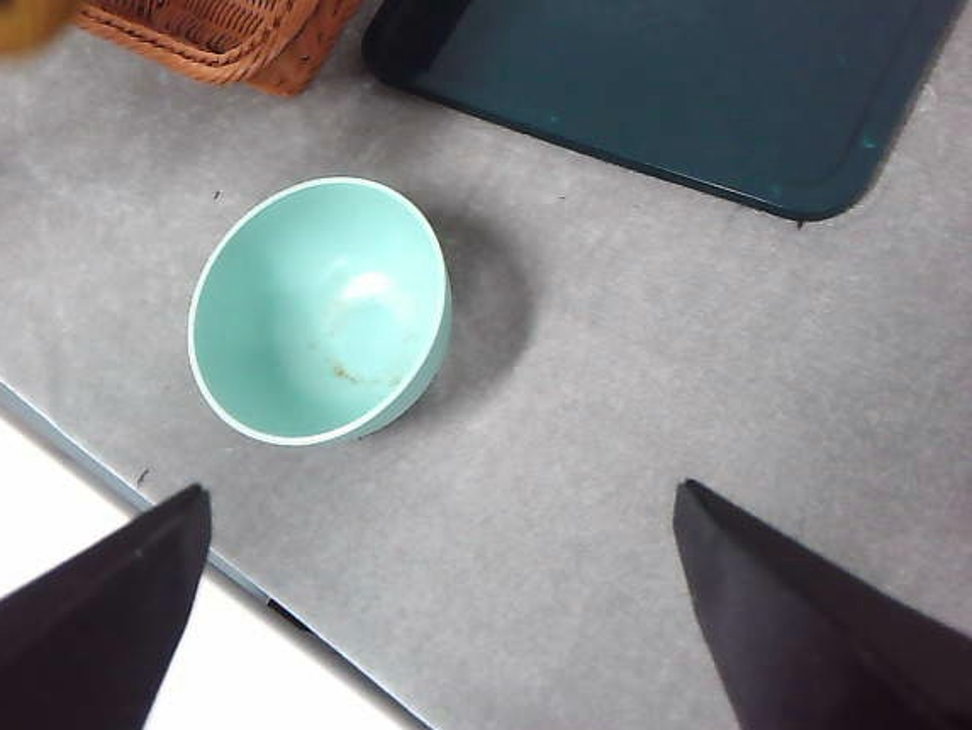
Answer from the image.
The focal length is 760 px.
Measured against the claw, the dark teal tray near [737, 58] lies right.
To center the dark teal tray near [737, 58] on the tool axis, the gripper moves 135 millimetres to the right and 58 millimetres up.
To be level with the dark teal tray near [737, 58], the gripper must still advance 270 millimetres.
